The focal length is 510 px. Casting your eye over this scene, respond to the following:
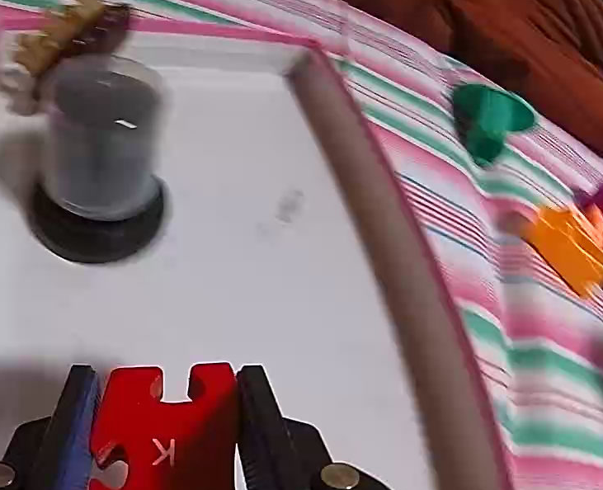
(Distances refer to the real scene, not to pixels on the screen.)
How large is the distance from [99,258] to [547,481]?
0.785 feet

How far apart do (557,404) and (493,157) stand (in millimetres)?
184

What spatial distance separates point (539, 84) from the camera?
456mm

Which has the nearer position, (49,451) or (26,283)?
(49,451)

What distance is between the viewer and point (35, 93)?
205 mm

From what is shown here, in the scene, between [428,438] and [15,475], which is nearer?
[15,475]

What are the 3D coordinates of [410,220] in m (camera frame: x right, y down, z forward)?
(0.049, -0.011, 0.225)

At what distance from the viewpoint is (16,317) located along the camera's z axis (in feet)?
0.516

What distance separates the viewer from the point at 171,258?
0.198 m

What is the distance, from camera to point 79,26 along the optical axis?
7.45 inches

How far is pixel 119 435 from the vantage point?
97mm

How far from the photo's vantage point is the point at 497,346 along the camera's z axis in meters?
0.250

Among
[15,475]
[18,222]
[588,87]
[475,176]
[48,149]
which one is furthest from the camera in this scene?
[588,87]

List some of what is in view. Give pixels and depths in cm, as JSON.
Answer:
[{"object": "tray", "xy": [259, 262], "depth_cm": 21.4}]

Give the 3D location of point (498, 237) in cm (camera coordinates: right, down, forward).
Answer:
(13.2, -0.5, 32.0)

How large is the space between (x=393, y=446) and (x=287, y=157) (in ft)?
0.490

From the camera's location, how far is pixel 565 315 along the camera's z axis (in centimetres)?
29.4

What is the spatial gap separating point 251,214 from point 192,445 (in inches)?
5.48
